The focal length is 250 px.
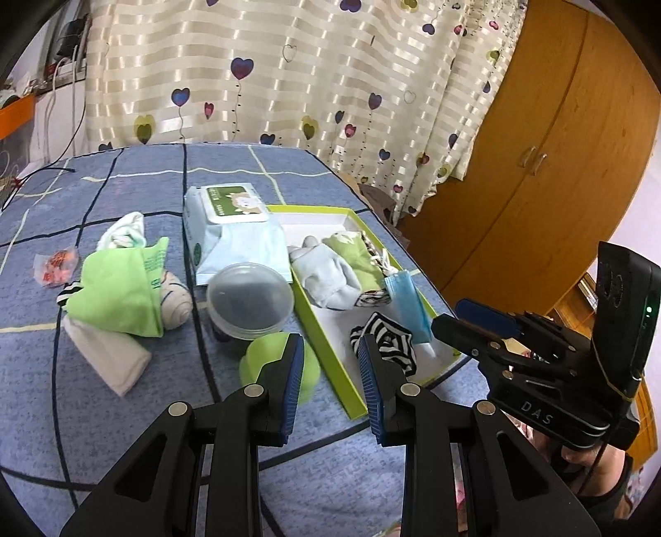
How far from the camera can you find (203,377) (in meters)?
0.18

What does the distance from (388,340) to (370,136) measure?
839mm

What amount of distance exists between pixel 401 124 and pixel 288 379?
3.186 feet

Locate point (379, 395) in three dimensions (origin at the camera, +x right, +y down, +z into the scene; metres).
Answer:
(0.017, 0.040, 0.078)

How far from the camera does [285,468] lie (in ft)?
0.51

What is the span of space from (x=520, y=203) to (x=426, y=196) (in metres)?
0.43

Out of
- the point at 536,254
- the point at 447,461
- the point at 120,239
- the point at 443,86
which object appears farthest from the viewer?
the point at 536,254

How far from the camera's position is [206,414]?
6.9 cm

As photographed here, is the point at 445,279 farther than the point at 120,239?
Yes

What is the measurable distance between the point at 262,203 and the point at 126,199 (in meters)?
0.24

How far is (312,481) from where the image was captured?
0.15 metres

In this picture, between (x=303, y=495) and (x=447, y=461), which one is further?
(x=303, y=495)

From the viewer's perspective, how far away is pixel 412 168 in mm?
921

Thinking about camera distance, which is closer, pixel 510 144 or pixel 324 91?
pixel 324 91

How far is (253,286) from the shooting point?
201mm

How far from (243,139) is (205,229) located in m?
0.54

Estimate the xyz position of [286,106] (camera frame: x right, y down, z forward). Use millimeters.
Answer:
(-118, -477, 587)

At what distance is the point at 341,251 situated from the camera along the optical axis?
0.32m

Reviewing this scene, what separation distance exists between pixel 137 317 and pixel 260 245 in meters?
0.13

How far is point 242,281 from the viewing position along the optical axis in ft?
0.66

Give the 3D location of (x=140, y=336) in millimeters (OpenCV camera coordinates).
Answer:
(-161, 50, 171)

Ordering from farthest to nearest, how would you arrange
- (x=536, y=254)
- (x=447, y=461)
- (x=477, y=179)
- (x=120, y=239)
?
(x=477, y=179)
(x=536, y=254)
(x=120, y=239)
(x=447, y=461)

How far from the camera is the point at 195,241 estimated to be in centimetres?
24.3
